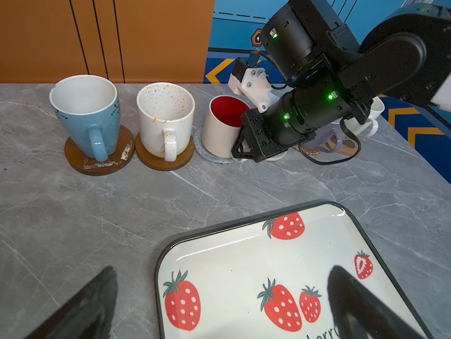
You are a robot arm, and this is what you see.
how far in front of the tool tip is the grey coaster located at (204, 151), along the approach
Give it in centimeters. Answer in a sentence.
The forward distance from the fingertips along the gripper's pointing direction to the grey coaster located at (204, 151) is 32.6 centimeters.
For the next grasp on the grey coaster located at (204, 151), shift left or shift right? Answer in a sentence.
To center on the grey coaster located at (204, 151), the arm must translate left.
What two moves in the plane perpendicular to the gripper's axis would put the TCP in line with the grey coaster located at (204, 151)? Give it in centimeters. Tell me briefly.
You'd move 3.4 centimeters left and 9.9 centimeters down.
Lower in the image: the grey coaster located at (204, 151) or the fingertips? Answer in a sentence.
In the image, the fingertips appear lower than the grey coaster located at (204, 151).
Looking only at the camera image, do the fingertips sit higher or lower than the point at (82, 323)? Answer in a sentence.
In the camera image, the fingertips appear higher than the point at (82, 323).
